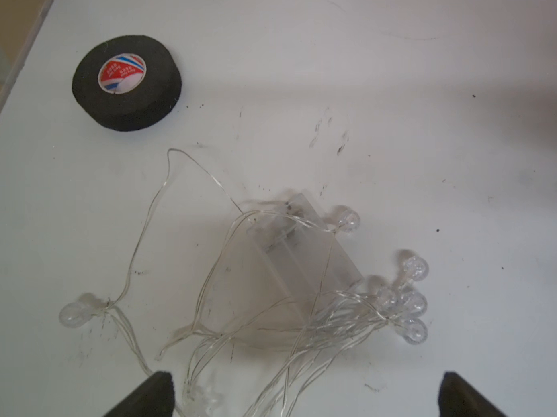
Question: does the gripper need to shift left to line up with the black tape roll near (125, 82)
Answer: yes

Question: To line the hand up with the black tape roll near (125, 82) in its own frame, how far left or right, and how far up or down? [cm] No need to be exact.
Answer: It's 16 cm left and 9 cm up in the gripper's frame.

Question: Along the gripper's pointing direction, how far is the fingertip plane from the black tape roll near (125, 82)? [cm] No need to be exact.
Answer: Around 20 cm forward.

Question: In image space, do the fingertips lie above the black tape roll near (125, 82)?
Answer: No.

